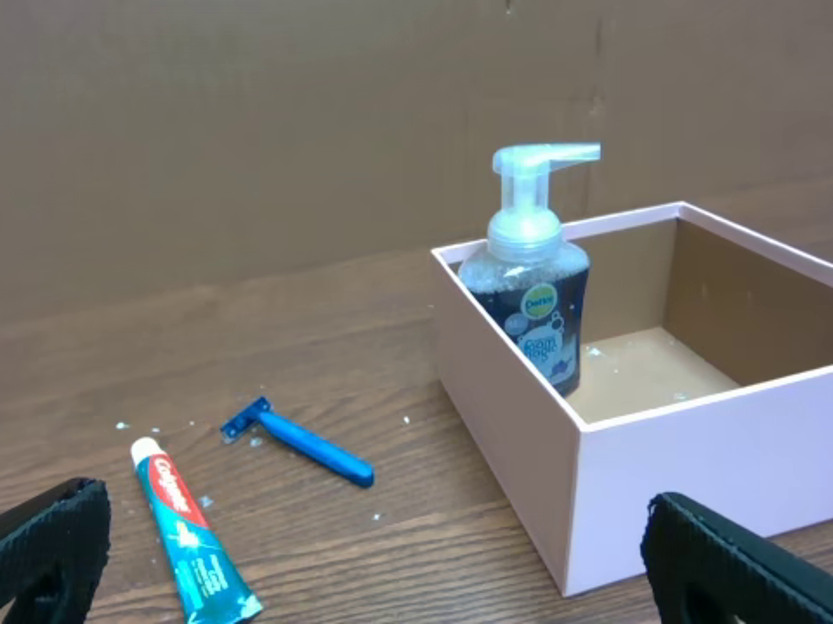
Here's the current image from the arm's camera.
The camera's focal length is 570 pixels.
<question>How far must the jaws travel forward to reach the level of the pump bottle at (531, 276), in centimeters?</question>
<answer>23.4</answer>
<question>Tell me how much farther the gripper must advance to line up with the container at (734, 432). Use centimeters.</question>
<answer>11.1</answer>
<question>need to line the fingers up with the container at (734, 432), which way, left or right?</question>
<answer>right</answer>
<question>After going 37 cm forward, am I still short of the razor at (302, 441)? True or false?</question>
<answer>false</answer>
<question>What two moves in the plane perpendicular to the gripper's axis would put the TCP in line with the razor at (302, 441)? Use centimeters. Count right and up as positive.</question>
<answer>[-4.4, -15.5]</answer>
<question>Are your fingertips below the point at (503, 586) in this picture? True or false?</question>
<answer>false</answer>
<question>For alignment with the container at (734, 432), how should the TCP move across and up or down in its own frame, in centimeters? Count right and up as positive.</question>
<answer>[14.6, -7.0]</answer>
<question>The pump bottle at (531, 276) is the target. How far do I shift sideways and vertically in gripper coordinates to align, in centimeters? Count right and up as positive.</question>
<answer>[9.2, -5.3]</answer>
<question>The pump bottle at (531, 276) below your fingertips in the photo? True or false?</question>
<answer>false</answer>
